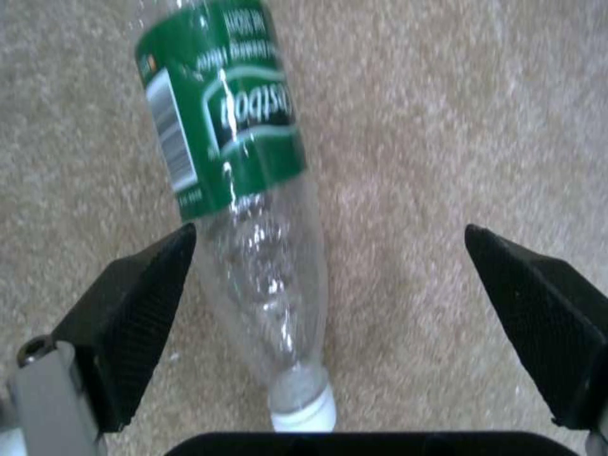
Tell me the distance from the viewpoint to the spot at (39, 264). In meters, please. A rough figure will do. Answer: It's about 0.13 meters away.
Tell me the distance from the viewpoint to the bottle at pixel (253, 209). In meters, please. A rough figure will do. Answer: It's about 0.13 meters away.
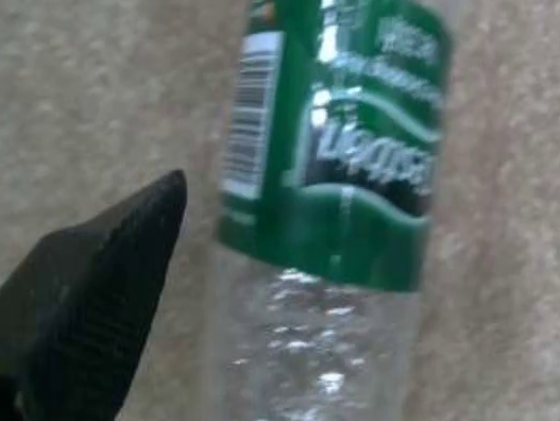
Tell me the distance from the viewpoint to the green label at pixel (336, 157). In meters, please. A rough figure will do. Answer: It's about 0.12 meters away.
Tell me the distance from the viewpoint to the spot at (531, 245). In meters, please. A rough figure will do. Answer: It's about 0.19 meters away.
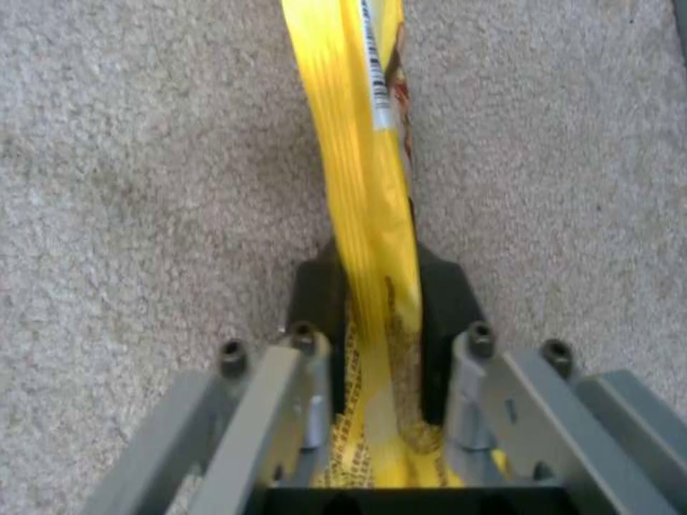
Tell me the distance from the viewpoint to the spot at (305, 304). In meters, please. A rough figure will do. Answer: It's about 0.10 meters away.
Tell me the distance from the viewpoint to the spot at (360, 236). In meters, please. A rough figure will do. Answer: It's about 0.11 meters away.
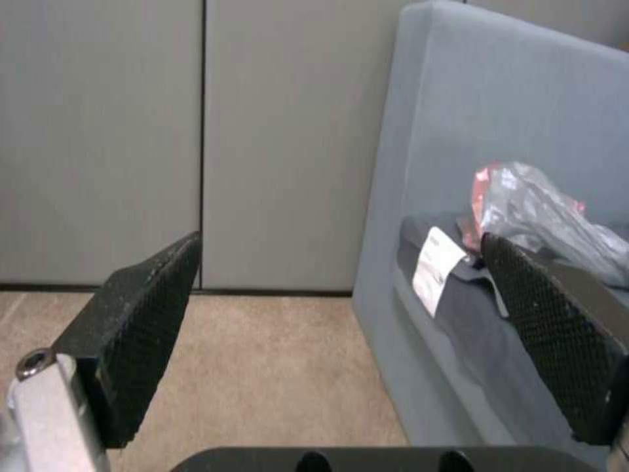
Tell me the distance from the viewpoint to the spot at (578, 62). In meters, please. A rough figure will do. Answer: It's about 0.64 meters away.
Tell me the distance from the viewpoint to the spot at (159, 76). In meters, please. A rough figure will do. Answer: It's about 0.63 meters away.
